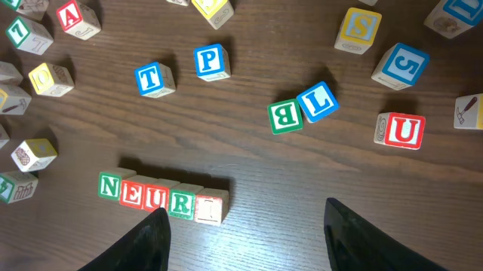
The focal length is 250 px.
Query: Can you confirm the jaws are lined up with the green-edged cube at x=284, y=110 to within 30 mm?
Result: no
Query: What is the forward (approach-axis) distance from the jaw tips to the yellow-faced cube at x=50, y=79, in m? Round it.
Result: 0.22 m
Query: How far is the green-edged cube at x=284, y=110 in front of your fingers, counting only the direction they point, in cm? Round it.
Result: 16 cm
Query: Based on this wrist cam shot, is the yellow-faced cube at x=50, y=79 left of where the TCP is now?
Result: yes
